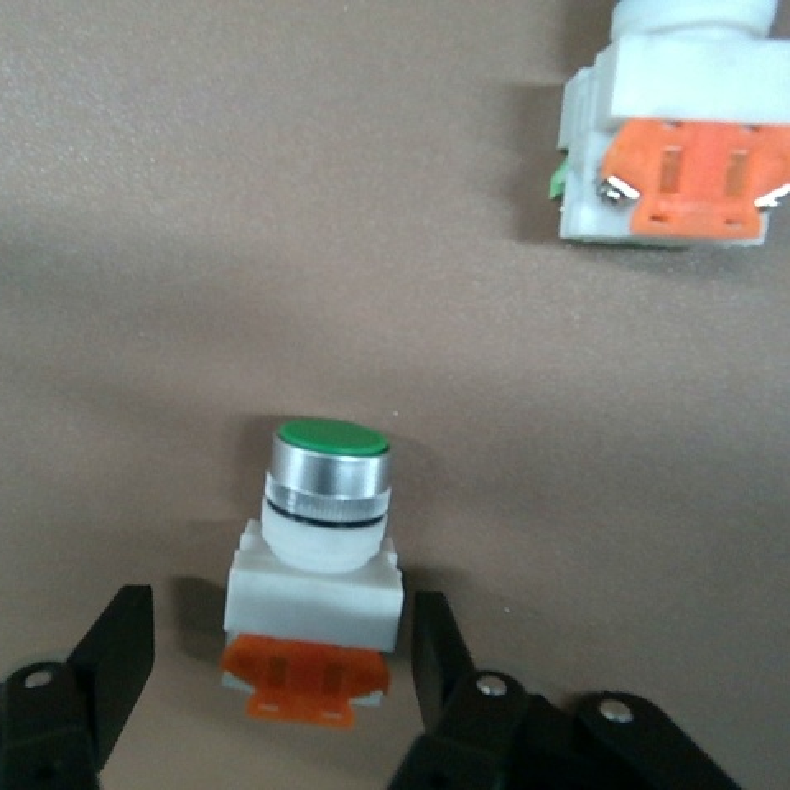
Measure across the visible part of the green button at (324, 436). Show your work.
Real size: about 2.3 cm
Edges: (278, 431), (386, 443)
Size in the image = sqrt((386 - 278)^2 + (443 - 431)^2) = 109 px
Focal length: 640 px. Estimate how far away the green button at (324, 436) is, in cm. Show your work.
Distance = focal length * real size / size in the image = 640 * 2.3 / 109 = 13.5 cm
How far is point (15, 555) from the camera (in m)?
0.161
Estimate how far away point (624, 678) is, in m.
0.163
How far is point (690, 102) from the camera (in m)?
0.112
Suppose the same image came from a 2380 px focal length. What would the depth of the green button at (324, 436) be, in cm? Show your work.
Distance = focal length * real size / size in the image = 2380 * 2.3 / 109 = 50.2 cm
